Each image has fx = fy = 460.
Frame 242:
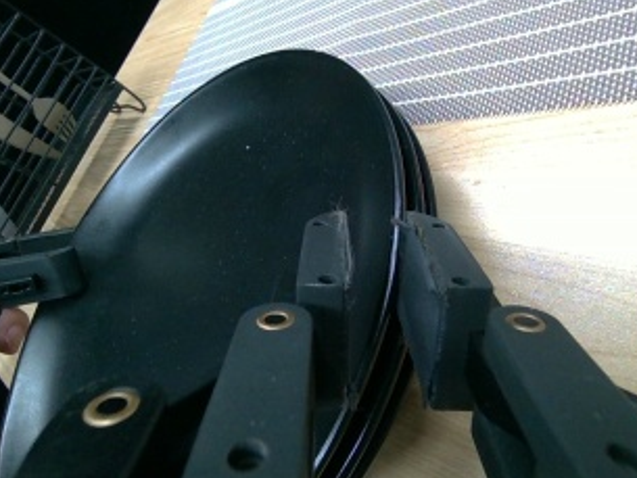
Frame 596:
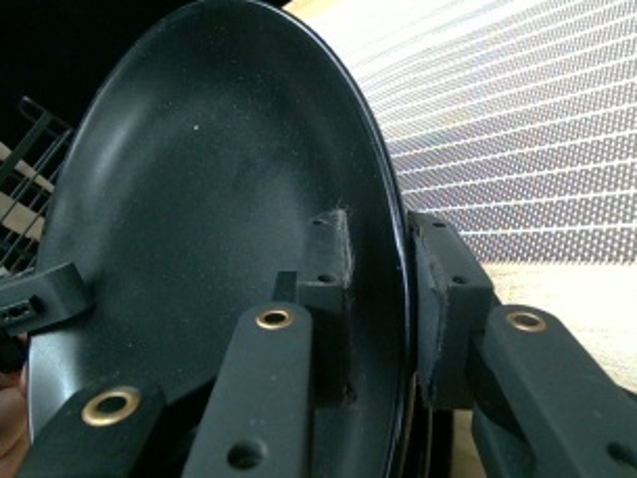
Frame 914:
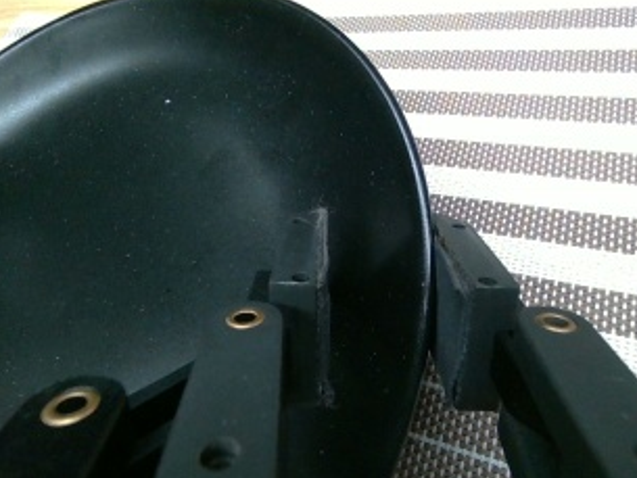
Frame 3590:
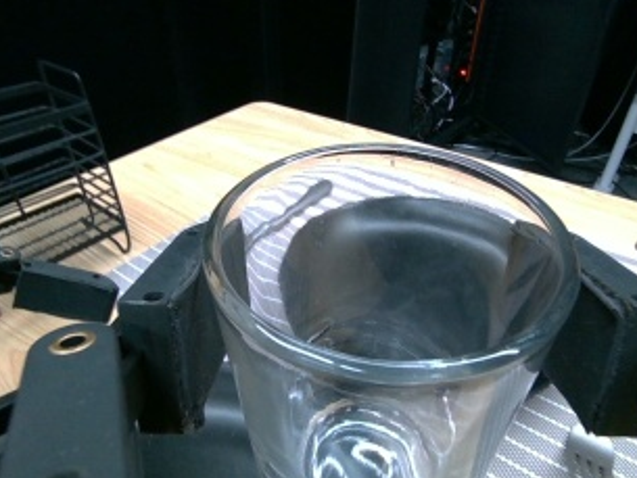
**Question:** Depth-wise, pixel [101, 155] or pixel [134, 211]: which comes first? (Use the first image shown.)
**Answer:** pixel [134, 211]

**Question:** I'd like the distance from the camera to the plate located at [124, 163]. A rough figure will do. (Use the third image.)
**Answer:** about 0.17 meters

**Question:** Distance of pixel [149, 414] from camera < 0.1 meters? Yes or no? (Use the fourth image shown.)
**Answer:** yes

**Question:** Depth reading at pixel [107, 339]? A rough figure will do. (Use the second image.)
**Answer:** about 0.21 meters

